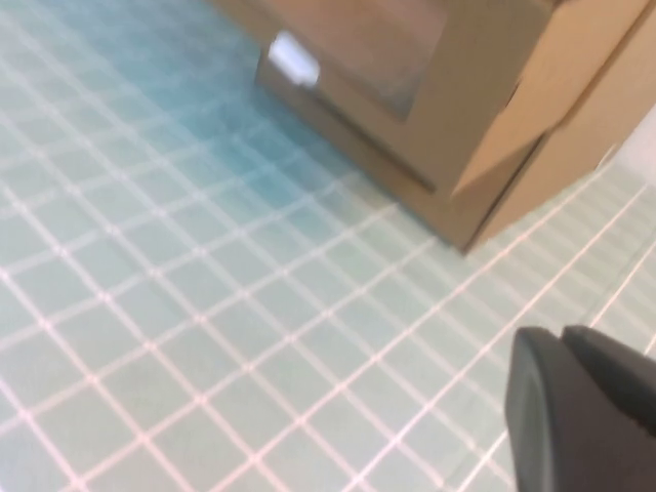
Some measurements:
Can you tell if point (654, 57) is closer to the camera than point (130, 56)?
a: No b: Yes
b
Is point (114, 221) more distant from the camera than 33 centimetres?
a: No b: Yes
b
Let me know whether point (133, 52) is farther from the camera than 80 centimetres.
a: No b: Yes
a
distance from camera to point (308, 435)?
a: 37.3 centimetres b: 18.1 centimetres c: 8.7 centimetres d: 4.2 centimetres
a
